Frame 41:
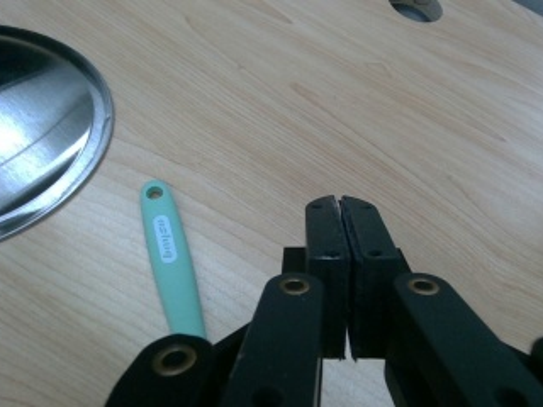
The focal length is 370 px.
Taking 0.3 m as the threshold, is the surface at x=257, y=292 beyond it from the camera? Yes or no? no
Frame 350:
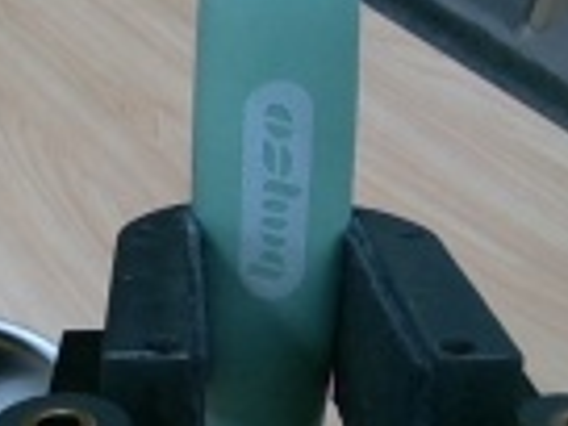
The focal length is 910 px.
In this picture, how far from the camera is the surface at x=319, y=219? Maybe 0.097 m.
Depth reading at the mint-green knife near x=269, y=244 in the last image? 0.097 m or so.
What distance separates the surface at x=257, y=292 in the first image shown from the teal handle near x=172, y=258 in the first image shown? Just about 0.042 m.
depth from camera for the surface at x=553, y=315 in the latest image Close to 0.446 m.
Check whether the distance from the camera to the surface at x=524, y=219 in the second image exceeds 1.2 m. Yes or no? no
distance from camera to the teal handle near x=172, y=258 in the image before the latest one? I'd estimate 0.172 m.
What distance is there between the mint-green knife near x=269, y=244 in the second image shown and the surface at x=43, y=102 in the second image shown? I get 0.430 m.
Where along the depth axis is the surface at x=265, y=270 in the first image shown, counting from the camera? Somewhere near 0.182 m.
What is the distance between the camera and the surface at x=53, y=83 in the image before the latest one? Looks like 0.219 m.
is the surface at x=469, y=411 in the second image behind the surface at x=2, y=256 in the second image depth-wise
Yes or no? no
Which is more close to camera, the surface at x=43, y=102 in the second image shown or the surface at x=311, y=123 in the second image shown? The surface at x=311, y=123 in the second image shown is closer to the camera.
